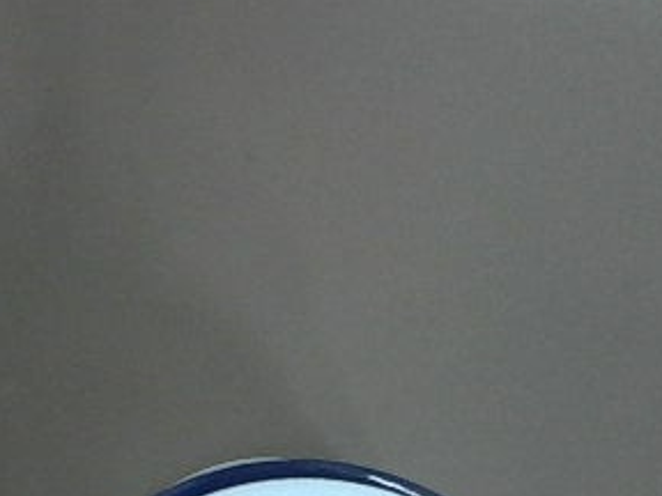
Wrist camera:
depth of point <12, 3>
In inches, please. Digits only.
11.6

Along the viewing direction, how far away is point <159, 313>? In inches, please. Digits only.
11.4

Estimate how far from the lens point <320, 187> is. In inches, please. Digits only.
11.7

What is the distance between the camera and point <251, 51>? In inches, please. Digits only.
11.8

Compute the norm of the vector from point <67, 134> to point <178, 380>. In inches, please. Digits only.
2.9

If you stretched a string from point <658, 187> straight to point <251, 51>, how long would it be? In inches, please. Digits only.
4.8

